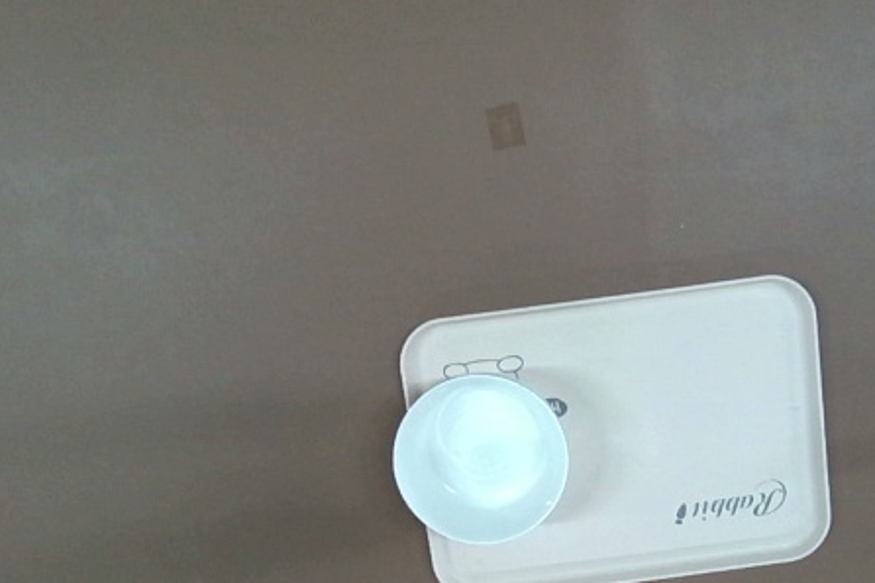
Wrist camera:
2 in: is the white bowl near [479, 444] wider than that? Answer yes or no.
Yes
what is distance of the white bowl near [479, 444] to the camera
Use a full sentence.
The camera sees the white bowl near [479, 444] at a depth of 0.558 m.
